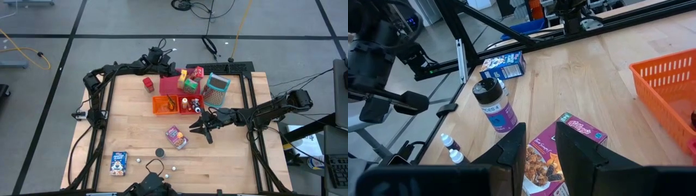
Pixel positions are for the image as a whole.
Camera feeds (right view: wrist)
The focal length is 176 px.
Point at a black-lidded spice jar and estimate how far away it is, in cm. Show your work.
Location: (495, 103)
Edge pixels: (484, 112), (507, 98)
Size in the image = √((507 - 484)² + (112 - 98)²) = 27 px
True size ≈ 4.4 cm
Distance from the camera = focal length × true size / size in the image = 176 × 4.4 / 27 = 28.7 cm
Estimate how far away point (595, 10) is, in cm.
192.8
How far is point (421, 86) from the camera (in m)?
2.801
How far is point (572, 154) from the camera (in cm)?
7.7
